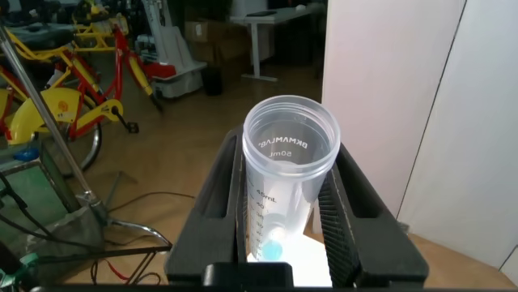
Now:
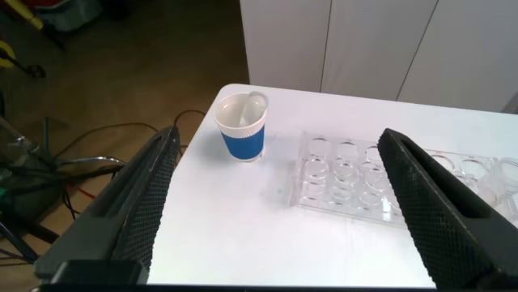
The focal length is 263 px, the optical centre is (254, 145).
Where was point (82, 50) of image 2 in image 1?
[174, 116]
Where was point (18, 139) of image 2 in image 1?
[85, 192]
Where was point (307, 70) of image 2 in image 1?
[385, 191]
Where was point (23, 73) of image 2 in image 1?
[124, 126]
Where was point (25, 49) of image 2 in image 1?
[134, 108]
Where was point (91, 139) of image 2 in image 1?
[148, 202]
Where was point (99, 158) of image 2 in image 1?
[144, 228]
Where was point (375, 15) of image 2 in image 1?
[485, 152]
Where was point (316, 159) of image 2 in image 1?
out of view
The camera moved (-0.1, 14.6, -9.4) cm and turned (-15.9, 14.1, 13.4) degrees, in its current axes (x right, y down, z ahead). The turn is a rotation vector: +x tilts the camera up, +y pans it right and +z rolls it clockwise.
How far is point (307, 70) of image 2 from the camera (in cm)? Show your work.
Match in image 1: (385, 191)
Lens distortion: small
With the camera's turn undone = (385, 191) rotated by (15.9, -14.1, -13.4) degrees = (310, 95)
Disparity in y = 95 - 70 = 25 px
Pixels from centre = 95 - 145 = -50 px
Depth = (focal length * move down - pixels from centre * move ahead) / disparity = (263 * 14.6 - (-50) * (-9.4)) / 25 = (3839.8 - 470) / 25 = 3369.8 / 25 = 134.8 cm
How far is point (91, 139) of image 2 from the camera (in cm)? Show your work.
Match in image 1: (148, 202)
Lens distortion: small
With the camera's turn undone = (148, 202) rotated by (15.9, -14.1, -13.4) degrees = (79, 164)
Disparity in y = 164 - 139 = 25 px
Pixels from centre = 164 - 145 = 19 px
Depth = (focal length * move down - pixels from centre * move ahead) / disparity = (263 * 14.6 - 19 * (-9.4)) / 25 = (3839.8 - (-178.6)) / 25 = 4018.4 / 25 = 160.7 cm
